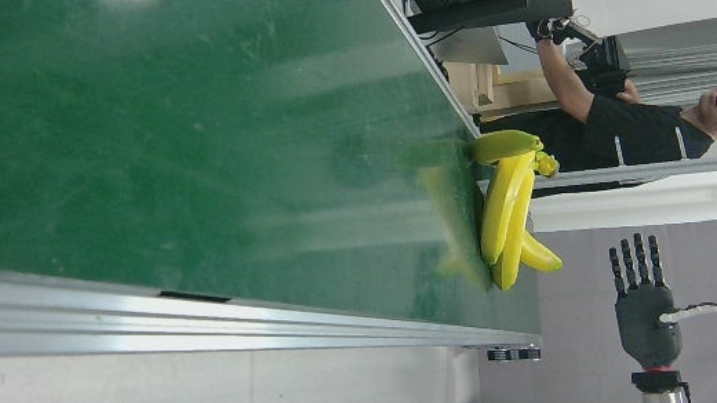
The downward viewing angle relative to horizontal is 20 deg.
